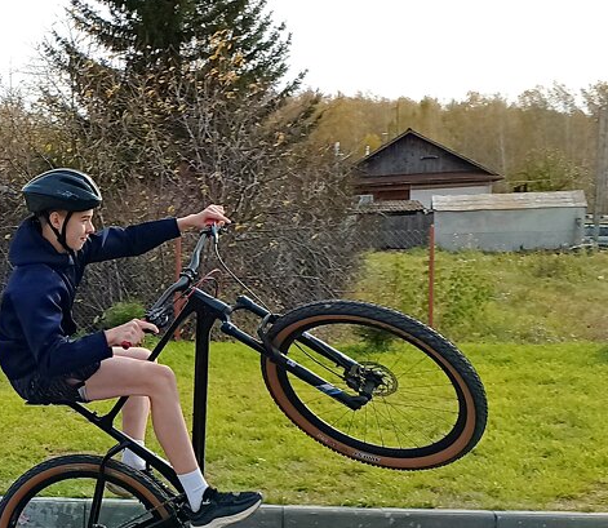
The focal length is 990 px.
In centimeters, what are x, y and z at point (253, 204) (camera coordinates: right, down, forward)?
(-76, -89, 1495)

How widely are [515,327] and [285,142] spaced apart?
19.8ft

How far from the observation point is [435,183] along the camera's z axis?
6250cm

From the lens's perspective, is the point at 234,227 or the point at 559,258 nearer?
the point at 234,227

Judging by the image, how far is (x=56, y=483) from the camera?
4256 mm

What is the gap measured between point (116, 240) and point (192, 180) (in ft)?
35.2

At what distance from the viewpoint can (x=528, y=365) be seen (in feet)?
36.2

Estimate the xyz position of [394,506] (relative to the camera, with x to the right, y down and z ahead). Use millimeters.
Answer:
(575, 1561, 6481)

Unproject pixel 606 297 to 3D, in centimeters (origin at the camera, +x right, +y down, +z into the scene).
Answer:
(574, 64, 1963)

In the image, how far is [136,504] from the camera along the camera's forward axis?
4.33 metres

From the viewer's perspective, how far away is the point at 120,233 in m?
4.41

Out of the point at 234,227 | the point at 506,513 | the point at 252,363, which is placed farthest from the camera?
the point at 234,227

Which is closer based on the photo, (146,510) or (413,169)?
(146,510)

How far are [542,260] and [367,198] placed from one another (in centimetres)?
818

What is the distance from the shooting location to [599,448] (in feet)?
25.9

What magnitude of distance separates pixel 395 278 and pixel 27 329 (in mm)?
11118

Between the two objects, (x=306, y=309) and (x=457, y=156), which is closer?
(x=306, y=309)

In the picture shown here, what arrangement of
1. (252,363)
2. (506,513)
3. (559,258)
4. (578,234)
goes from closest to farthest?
(506,513), (252,363), (559,258), (578,234)

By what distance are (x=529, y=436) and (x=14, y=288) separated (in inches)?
212

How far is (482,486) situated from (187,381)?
4323 millimetres

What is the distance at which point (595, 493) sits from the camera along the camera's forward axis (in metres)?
6.85

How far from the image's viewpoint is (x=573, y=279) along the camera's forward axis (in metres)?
23.4

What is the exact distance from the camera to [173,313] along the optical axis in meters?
4.32
